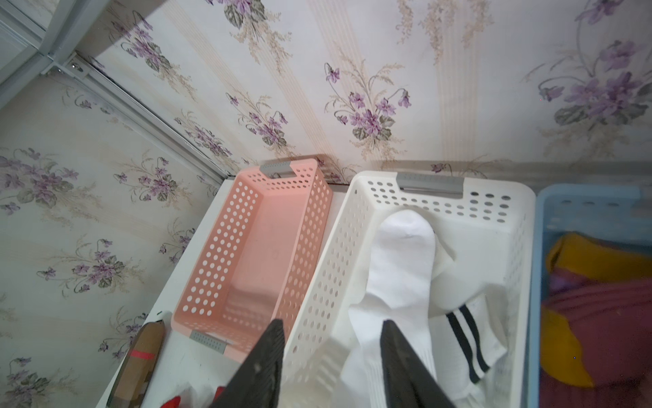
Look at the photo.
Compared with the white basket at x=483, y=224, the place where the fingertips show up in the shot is lower.
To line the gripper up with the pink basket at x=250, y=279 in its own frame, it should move 156 mm left and 238 mm down.
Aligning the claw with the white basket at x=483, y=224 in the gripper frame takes 203 mm right and 71 mm down.
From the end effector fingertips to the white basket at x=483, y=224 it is 292 mm.
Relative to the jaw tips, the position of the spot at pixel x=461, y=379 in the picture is lower.
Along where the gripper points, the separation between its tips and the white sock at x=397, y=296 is 134 mm.
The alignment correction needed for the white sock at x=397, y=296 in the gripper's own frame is 81 mm right and 126 mm down.
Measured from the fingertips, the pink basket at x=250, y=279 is 396 mm away.
